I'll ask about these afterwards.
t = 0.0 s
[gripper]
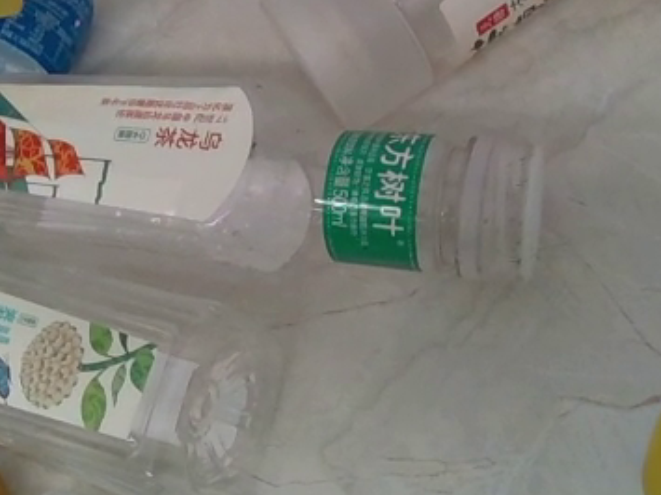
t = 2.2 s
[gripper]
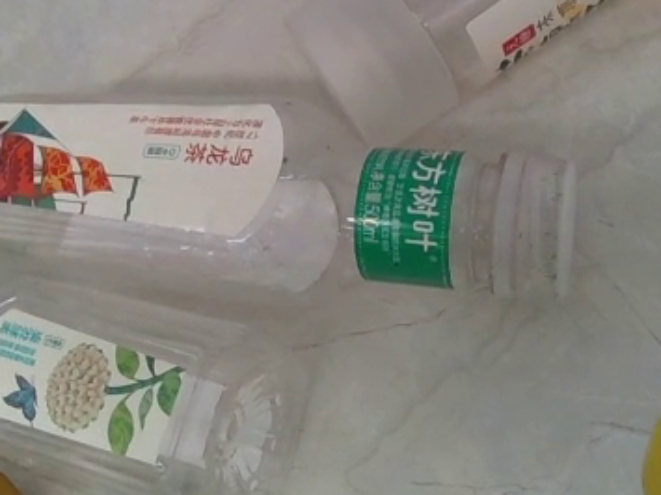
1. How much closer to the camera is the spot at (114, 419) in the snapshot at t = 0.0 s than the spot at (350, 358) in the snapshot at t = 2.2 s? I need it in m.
0.052
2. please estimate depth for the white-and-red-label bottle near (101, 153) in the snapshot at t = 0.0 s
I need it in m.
0.217
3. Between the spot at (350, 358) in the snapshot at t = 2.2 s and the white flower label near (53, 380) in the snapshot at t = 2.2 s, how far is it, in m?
0.094
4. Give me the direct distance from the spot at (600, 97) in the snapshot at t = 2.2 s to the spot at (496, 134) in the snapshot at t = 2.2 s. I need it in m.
0.035
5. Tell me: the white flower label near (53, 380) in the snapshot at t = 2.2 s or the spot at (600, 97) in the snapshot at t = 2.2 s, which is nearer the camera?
white flower label near (53, 380) in the snapshot at t = 2.2 s
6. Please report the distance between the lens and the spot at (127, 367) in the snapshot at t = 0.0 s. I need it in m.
0.197
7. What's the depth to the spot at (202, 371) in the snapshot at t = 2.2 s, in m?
0.199
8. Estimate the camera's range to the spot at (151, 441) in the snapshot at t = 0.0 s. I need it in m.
0.192
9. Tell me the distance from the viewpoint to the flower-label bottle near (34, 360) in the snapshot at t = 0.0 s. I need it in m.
0.207
